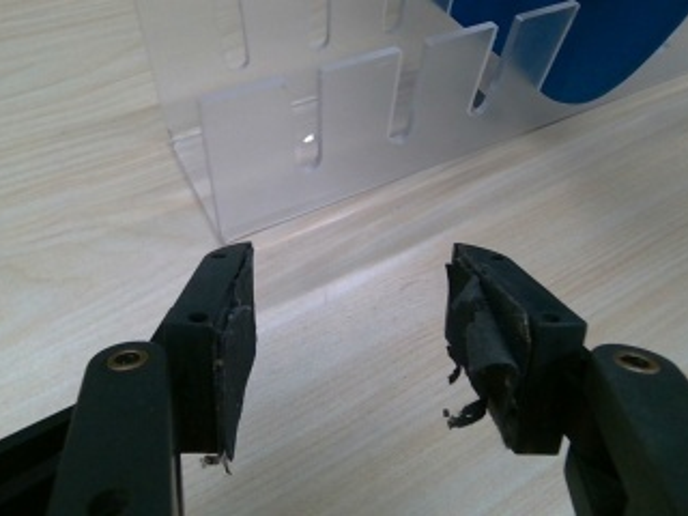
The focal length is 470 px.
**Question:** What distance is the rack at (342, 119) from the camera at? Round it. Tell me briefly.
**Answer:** Depth: 15cm.

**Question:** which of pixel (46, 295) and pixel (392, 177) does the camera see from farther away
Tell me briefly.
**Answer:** Looks like pixel (392, 177).

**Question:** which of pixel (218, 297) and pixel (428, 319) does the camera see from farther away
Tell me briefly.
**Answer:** pixel (428, 319)

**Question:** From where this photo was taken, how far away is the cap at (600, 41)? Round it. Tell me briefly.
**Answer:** Looks like 18cm.

